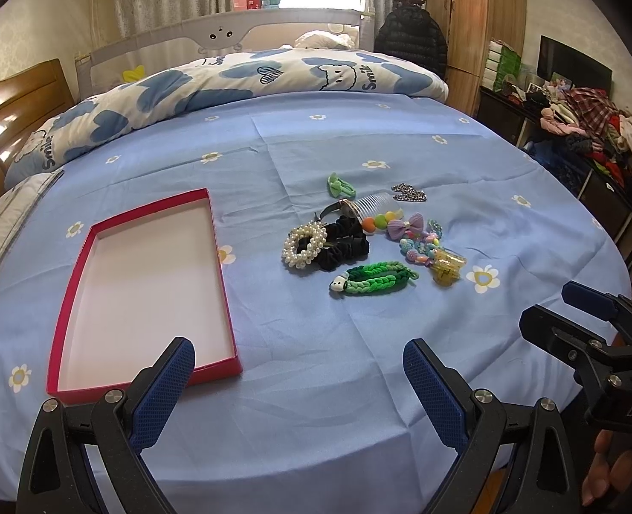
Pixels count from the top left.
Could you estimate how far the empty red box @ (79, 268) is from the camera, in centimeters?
25.4cm.
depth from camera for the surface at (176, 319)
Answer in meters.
0.235m.
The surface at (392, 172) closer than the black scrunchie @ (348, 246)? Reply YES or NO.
NO.
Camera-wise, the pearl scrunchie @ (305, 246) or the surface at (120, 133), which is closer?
The pearl scrunchie @ (305, 246).
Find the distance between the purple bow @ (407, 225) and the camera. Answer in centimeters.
31.8cm.
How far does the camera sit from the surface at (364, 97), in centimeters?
85.9cm.
